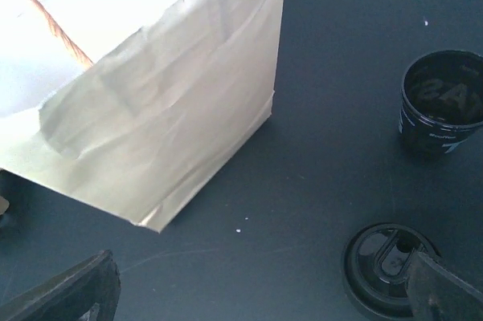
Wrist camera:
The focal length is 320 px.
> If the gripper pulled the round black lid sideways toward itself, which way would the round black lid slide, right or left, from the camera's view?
left
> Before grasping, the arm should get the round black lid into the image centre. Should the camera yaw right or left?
right
